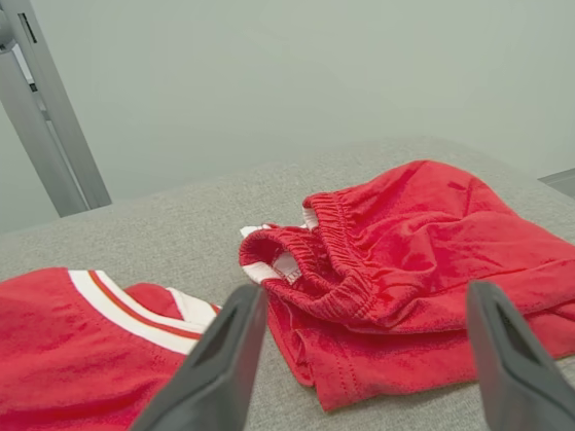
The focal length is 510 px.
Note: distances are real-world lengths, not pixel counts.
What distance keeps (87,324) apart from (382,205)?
179 millimetres

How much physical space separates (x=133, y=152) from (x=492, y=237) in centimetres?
60.8

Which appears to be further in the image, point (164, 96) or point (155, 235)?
point (164, 96)

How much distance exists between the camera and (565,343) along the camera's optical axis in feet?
0.74

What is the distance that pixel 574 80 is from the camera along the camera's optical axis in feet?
2.95

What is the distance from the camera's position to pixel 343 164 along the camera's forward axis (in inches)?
18.79

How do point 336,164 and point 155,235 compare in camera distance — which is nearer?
point 155,235

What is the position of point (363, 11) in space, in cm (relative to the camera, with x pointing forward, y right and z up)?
(75.6, 11.2, 29.7)

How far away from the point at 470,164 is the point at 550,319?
24.4 centimetres

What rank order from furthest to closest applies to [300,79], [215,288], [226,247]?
[300,79]
[226,247]
[215,288]

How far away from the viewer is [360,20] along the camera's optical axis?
2.494ft

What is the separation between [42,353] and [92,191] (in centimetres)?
56.1

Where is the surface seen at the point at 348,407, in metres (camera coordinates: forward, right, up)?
(0.223, 0.027, -0.088)

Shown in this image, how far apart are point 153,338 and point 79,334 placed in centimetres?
3.5

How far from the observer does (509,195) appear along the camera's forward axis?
1.254 ft

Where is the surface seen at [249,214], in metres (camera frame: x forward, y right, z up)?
(0.402, -0.029, 0.000)

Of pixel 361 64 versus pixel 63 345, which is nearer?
pixel 63 345

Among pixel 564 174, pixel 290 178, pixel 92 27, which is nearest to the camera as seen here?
pixel 290 178

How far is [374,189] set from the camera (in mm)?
314

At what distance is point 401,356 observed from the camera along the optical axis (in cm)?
22.2

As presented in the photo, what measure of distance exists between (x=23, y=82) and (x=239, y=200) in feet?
1.38

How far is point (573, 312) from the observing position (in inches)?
9.02

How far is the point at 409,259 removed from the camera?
24.5cm
